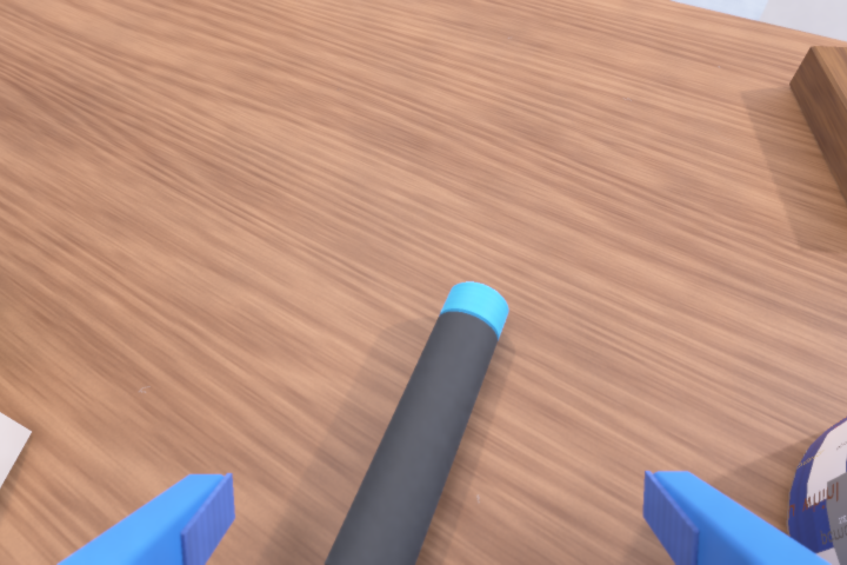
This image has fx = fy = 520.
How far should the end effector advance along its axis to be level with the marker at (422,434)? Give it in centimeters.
2.6 centimeters
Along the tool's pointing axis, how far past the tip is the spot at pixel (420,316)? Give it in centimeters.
7.0 centimeters
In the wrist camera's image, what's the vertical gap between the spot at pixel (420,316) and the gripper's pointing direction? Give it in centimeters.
up 1.9 centimeters
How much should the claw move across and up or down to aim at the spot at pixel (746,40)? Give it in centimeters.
right 15.1 centimeters / up 13.3 centimeters
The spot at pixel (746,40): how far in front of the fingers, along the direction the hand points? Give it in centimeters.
18.2 centimeters
